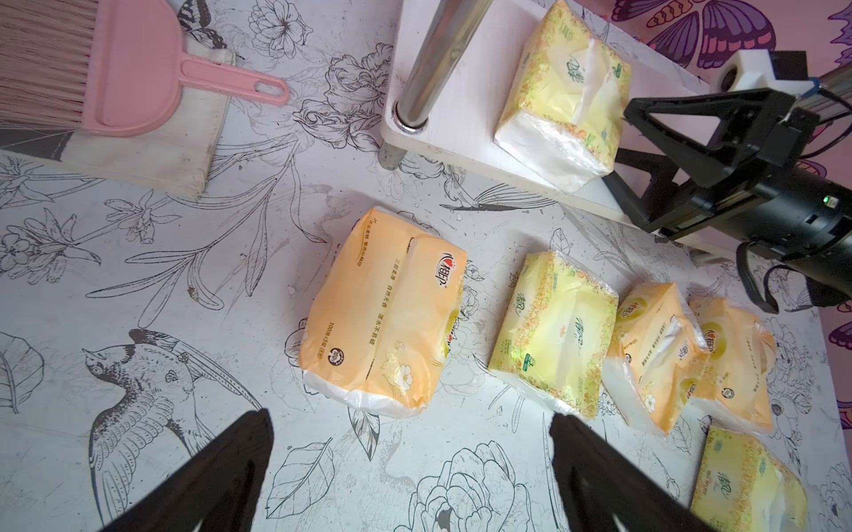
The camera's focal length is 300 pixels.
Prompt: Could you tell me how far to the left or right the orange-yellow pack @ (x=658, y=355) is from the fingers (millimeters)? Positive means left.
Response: -257

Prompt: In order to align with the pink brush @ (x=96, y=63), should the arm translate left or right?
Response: left

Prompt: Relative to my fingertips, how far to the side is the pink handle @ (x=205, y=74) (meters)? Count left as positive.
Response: 0.170

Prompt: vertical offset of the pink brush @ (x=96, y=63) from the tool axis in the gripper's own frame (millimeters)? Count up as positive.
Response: 110

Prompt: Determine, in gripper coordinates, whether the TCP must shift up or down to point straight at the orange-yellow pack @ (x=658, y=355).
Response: down

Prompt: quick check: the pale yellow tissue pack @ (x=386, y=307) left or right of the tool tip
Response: left

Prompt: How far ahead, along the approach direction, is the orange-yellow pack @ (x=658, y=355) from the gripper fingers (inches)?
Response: 6.8

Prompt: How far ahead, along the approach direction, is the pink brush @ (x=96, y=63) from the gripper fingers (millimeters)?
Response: 190

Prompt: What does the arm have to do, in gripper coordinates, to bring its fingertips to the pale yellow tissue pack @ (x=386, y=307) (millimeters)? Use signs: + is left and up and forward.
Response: 20, -39, 119

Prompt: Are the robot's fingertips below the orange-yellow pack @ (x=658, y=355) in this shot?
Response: yes

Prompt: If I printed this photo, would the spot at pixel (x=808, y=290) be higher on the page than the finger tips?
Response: yes

